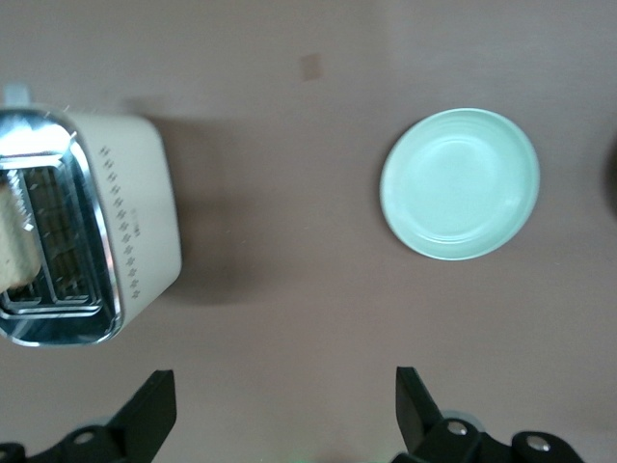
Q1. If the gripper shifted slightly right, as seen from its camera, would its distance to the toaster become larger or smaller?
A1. Larger

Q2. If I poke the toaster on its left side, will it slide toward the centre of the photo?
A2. Yes

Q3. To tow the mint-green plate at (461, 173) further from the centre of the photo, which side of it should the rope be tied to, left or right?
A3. Right

